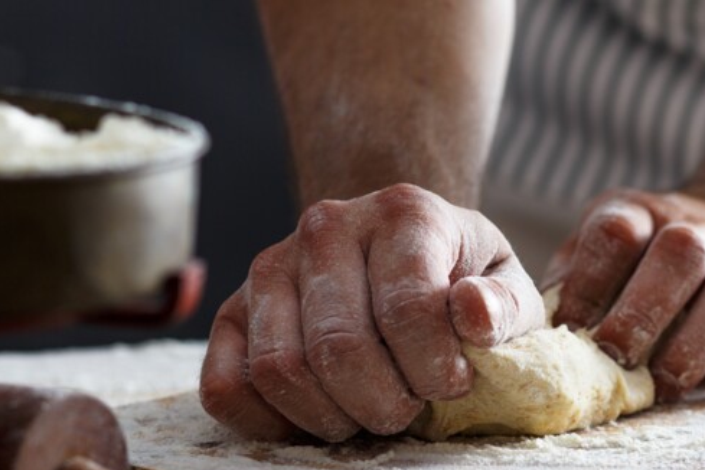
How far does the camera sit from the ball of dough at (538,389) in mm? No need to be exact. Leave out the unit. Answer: 898
